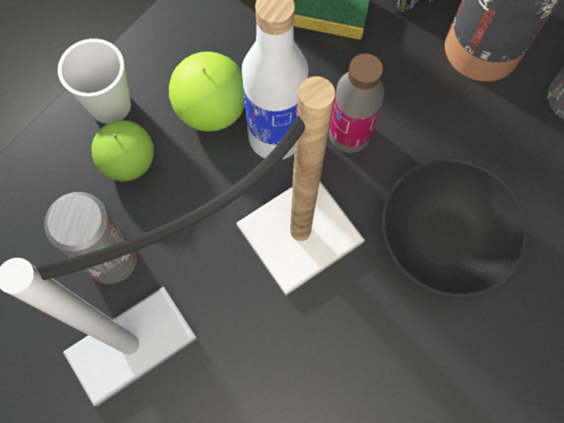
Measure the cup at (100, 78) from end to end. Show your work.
True span ~ 8.7 cm
Edges: (71, 47), (129, 108)
Apparent span = sqrt((129 - 71)**2 + (108 - 47)**2) = 84 px
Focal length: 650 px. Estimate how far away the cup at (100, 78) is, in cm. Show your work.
Distance = focal length * true span / apparent span = 650 * 8.7 / 84 = 67.3 cm
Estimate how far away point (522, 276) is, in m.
0.67
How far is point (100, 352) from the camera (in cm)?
63.1
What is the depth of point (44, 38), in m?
1.62
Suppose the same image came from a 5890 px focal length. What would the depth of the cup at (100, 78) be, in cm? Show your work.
Distance = focal length * true span / apparent span = 5890 * 8.7 / 84 = 610.0 cm
